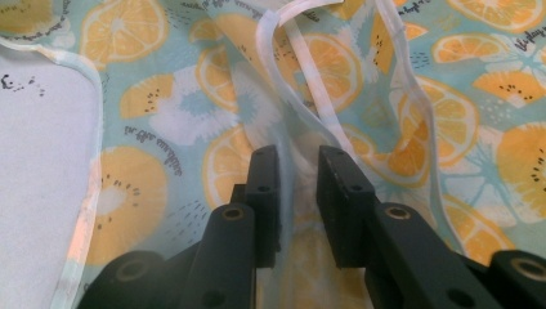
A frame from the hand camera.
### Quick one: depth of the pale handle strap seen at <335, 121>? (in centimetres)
Depth: 10.1 cm.

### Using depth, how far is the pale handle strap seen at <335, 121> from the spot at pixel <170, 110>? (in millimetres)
I get 78 mm.

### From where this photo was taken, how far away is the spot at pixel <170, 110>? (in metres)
Maybe 0.132 m.

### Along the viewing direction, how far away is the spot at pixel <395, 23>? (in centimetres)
10.9 cm or so.

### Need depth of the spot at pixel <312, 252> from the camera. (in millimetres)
Estimated at 80 mm.

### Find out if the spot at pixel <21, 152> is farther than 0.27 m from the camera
no

